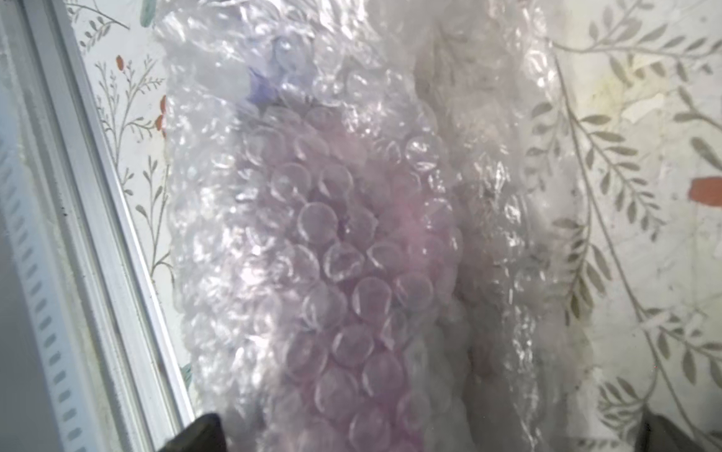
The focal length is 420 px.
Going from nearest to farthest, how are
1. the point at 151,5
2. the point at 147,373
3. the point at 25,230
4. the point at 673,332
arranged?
the point at 673,332
the point at 151,5
the point at 147,373
the point at 25,230

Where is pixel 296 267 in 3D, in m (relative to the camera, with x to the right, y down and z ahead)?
(-0.014, 0.009, 0.100)

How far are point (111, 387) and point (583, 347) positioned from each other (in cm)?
24.9

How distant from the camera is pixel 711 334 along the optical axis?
3.64 inches

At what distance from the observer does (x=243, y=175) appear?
0.106 m

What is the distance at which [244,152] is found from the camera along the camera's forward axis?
4.22 inches

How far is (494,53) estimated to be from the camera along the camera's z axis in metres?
0.120

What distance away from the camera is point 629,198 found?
0.332 ft

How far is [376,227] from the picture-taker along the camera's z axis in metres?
0.101

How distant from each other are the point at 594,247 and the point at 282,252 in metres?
0.082

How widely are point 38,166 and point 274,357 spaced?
268 millimetres

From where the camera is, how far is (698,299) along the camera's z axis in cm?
9.3

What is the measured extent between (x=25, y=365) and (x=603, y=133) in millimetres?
366

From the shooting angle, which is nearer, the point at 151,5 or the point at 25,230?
the point at 151,5

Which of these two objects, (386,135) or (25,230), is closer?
(386,135)

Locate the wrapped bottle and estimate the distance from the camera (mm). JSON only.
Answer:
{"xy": [347, 288], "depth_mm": 98}

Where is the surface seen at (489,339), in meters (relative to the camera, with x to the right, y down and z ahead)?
(0.041, 0.033, 0.127)

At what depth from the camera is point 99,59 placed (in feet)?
0.812
